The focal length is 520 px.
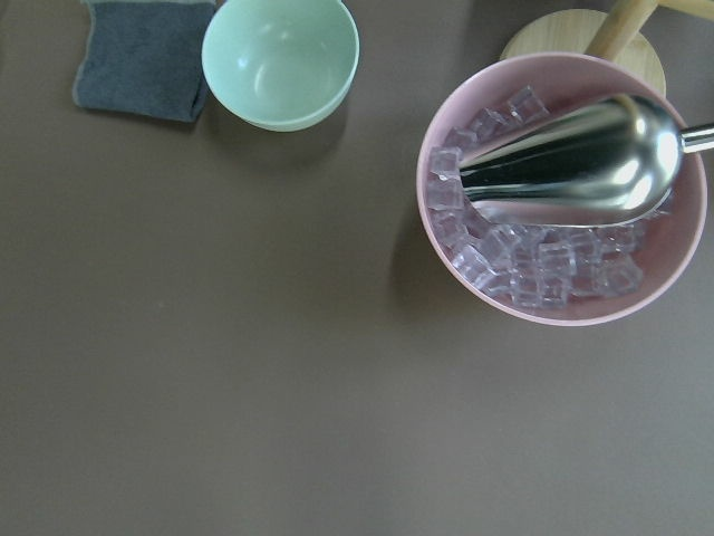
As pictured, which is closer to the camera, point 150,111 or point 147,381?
point 147,381

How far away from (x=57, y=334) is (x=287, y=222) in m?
0.230

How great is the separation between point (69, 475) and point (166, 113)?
0.334 m

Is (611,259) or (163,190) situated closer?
(611,259)

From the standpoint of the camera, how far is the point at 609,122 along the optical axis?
347 mm

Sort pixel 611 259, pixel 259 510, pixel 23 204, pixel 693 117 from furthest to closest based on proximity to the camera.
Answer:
pixel 23 204, pixel 693 117, pixel 259 510, pixel 611 259

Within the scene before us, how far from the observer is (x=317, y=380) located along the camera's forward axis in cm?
44.0

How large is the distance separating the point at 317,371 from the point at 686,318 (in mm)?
312

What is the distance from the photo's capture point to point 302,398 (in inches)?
17.27

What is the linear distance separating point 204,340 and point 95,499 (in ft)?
0.526

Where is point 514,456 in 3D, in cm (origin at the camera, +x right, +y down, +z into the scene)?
(12.7, 15.4, 41.9)

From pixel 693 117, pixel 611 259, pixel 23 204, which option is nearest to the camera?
pixel 611 259

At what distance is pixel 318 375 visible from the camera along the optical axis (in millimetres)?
441

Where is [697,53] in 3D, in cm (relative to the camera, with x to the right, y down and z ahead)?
(31.0, -19.5, 46.9)

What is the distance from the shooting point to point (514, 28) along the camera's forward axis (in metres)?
0.485

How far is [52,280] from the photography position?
0.473m

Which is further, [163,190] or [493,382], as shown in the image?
[163,190]

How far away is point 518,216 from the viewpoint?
378 mm

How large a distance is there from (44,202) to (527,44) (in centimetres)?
47.5

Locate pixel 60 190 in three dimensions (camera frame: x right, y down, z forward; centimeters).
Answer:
(-28.2, -7.2, 48.9)

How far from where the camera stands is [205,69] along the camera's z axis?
1.435 feet

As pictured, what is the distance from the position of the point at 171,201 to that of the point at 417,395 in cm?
28.4

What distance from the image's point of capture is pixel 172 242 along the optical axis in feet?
1.546
